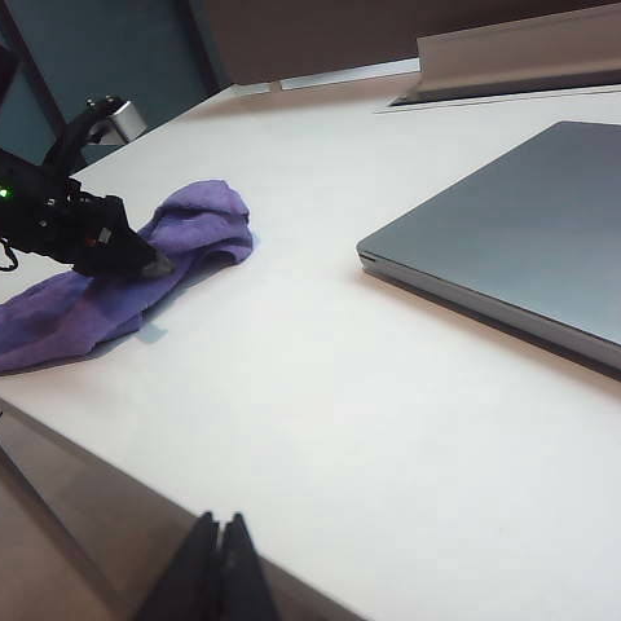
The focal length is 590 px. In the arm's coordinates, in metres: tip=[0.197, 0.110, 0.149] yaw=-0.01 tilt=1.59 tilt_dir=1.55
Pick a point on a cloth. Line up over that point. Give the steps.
Cloth: at (123, 300)
Going straight down, the gripper lands: below the image
Gap right in the image ≈ -0.156 m
Gap up in the image ≈ 0.339 m
Image right, in the arm's axes = (cos(yaw), sin(yaw)) = (cos(-0.01), sin(-0.01)) = (1.000, -0.010)
Image up, in the arm's axes = (-sin(yaw), cos(yaw)) = (0.010, 1.000)
Move = gap right * image right + gap up * image up = -0.156 * (1.000, -0.010) + 0.339 * (0.010, 1.000) = (-0.153, 0.341) m
Goal = tip + move = (0.197, 0.110) + (-0.153, 0.341) = (0.044, 0.451) m
Length of the move = sqrt((-0.153)^2 + 0.341^2) = 0.374 m
Already lined up (within 0.02 m)? 0.374 >= 0.02, so no
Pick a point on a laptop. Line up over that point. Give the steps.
Laptop: at (556, 247)
Going straight down, the gripper lands: below the image
Gap right in the image ≈ 0.143 m
Gap up in the image ≈ 0.255 m
Image right, in the arm's axes = (cos(yaw), sin(yaw)) = (cos(-0.01), sin(-0.01)) = (1.000, -0.010)
Image up, in the arm's axes = (-sin(yaw), cos(yaw)) = (0.010, 1.000)
Move = gap right * image right + gap up * image up = 0.143 * (1.000, -0.010) + 0.255 * (0.010, 1.000) = (0.146, 0.254) m
Goal = tip + move = (0.197, 0.110) + (0.146, 0.254) = (0.343, 0.364) m
Length of the move = sqrt(0.146^2 + 0.254^2) = 0.293 m
Already lined up (within 0.02 m)? 0.293 >= 0.02, so no
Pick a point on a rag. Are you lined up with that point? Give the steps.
Rag: at (53, 316)
Going straight down, the gripper lands: below the image
Gap right in the image ≈ -0.231 m
Gap up in the image ≈ 0.363 m
Image right, in the arm's axes = (cos(yaw), sin(yaw)) = (cos(-0.01), sin(-0.01)) = (1.000, -0.010)
Image up, in the arm's axes = (-sin(yaw), cos(yaw)) = (0.010, 1.000)
Move = gap right * image right + gap up * image up = -0.231 * (1.000, -0.010) + 0.363 * (0.010, 1.000) = (-0.227, 0.365) m
Goal = tip + move = (0.197, 0.110) + (-0.227, 0.365) = (-0.030, 0.475) m
Length of the move = sqrt((-0.227)^2 + 0.365^2) = 0.430 m
Lined up (within 0.02 m)? 0.430 >= 0.02, so no
